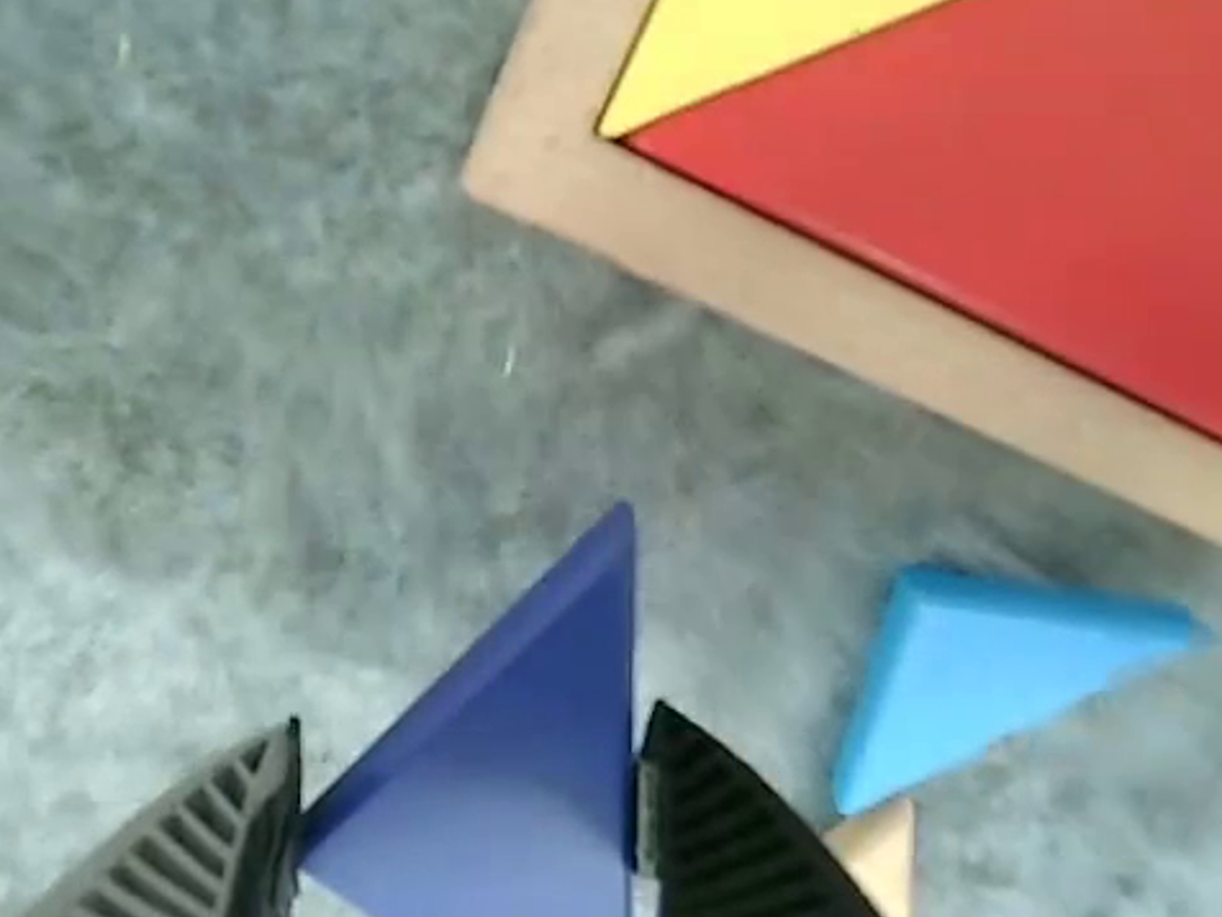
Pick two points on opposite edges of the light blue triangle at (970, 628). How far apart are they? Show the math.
Physical size ≈ 2.3 cm
Opposite edges: (940, 568), (1021, 728)
Apparent size = sqrt((1021 - 940)^2 + (728 - 568)^2) = 179 px
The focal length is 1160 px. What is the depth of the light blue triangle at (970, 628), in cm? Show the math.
Distance = focal length * physical size / apparent size = 1160 * 2.3 / 179 = 14.9 cm
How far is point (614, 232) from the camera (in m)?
0.117
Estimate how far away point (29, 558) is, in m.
0.143
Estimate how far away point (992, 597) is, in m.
0.140
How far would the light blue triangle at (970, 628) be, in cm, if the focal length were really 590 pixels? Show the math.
Distance = focal length * physical size / apparent size = 590 * 2.3 / 179 = 7.6 cm
